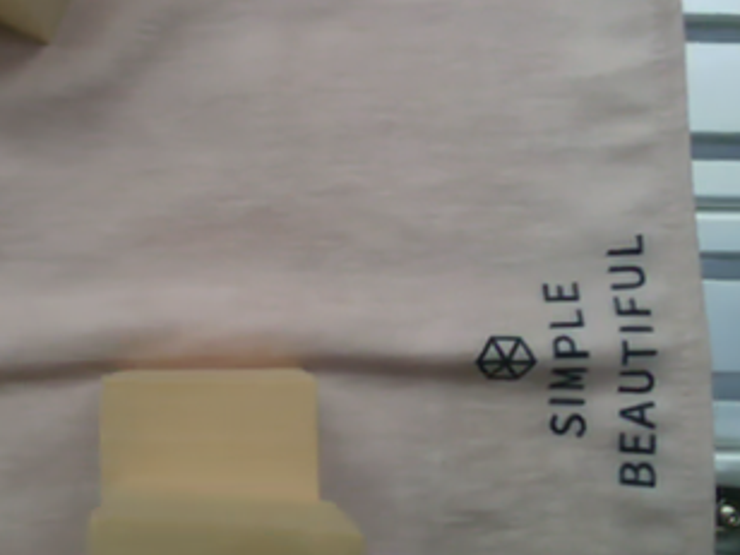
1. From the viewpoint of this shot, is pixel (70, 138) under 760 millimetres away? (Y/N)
Y
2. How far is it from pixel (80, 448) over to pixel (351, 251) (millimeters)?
110 millimetres
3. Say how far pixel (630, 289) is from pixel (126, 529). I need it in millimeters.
211 millimetres
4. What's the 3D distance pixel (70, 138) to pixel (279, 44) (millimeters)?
76 millimetres
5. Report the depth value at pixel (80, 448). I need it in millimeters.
346 millimetres
